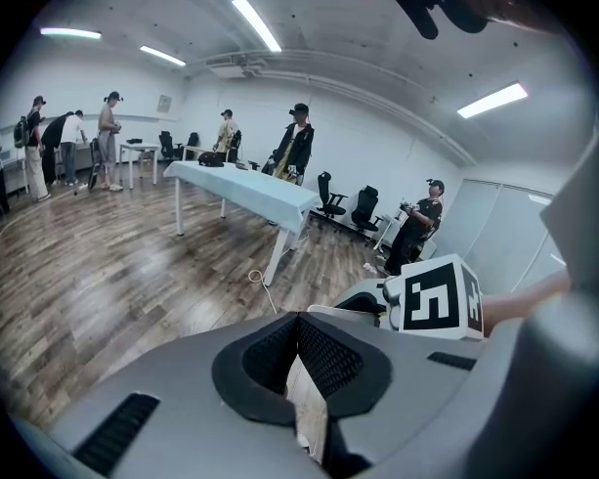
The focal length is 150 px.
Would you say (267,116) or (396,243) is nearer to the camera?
(396,243)

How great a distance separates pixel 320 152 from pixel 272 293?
10.051 ft

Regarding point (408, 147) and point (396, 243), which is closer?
point (396, 243)

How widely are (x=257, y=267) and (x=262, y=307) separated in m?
0.443

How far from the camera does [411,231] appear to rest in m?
1.805

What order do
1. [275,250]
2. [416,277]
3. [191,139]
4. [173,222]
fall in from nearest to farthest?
[416,277] < [275,250] < [173,222] < [191,139]

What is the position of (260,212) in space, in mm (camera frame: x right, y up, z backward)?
(-252, 174, -926)

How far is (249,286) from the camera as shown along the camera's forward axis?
3.753ft

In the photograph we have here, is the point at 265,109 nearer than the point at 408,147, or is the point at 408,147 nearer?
the point at 408,147

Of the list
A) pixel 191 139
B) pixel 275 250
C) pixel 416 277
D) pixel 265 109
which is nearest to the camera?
pixel 416 277

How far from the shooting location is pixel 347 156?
2893 mm

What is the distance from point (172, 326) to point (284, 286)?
0.910 m

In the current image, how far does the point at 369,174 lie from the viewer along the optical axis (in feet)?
9.555

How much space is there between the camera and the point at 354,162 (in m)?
2.904

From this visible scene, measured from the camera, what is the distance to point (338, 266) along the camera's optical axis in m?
1.908

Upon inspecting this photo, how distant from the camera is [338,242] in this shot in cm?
258.7

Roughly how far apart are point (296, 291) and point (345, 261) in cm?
106.9

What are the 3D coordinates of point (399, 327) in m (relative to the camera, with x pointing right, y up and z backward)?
(0.095, -0.084, -0.113)

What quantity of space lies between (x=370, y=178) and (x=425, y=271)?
344.9cm

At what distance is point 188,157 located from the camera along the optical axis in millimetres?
3266

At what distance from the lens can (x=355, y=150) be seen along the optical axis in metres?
2.811

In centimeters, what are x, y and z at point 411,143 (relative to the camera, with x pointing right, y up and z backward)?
(247.8, 212.1, -246.1)

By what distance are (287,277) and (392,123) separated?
3744 mm
